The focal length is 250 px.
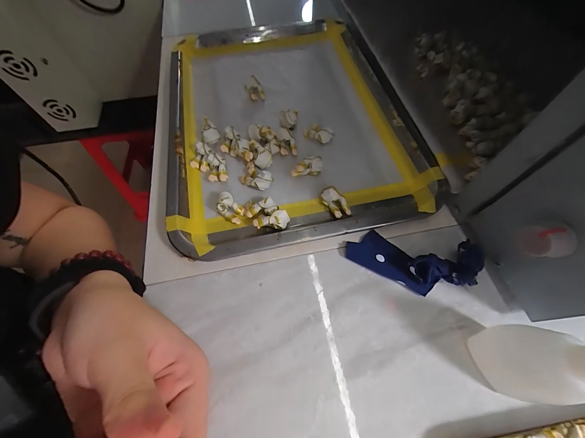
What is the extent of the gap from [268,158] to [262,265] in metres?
0.109

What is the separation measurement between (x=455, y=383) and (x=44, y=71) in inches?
27.53

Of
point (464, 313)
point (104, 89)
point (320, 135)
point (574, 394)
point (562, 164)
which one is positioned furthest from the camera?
point (104, 89)

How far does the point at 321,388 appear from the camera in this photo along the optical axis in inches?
7.12

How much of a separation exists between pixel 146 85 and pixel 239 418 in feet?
2.111

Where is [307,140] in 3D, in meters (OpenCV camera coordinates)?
(0.017, -0.088, 0.284)

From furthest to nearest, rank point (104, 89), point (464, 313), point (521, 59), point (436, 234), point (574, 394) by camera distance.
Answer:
1. point (104, 89)
2. point (521, 59)
3. point (436, 234)
4. point (464, 313)
5. point (574, 394)

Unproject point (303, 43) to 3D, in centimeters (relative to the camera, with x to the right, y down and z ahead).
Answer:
(1.7, -26.1, 37.4)

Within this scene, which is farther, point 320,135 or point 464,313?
point 320,135

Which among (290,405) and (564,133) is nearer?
(564,133)

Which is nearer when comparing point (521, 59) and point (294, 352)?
point (294, 352)

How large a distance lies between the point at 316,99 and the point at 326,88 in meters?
0.018

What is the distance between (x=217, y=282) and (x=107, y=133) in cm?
66.4

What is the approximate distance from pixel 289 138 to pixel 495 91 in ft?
0.743

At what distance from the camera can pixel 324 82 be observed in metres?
0.310

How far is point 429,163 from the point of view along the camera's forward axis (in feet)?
0.832

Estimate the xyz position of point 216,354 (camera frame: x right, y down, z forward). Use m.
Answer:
(-0.057, 0.103, 0.190)

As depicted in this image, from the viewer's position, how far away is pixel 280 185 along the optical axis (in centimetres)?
25.8

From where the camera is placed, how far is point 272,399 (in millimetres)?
179

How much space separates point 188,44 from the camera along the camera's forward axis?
1.171 feet

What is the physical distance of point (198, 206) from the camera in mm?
247

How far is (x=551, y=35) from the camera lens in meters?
0.286

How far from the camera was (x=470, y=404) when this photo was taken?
17.3 centimetres
